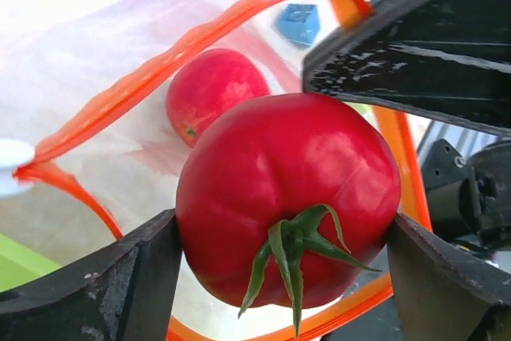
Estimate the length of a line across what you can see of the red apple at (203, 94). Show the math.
Real span: about 7.5 cm
Endpoints: (168, 119), (252, 62)
Span in the image = sqrt((252 - 168)^2 + (119 - 62)^2) = 102 px
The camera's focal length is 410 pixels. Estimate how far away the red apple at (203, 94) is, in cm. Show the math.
Distance from the camera = focal length * real span / span in the image = 410 * 7.5 / 102 = 30.1 cm
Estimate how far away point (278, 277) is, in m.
0.129
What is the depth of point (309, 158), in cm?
12.1
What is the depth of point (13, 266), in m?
0.200
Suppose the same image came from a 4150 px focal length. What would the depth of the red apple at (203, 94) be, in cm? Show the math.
Distance from the camera = focal length * real span / span in the image = 4150 * 7.5 / 102 = 305.1 cm
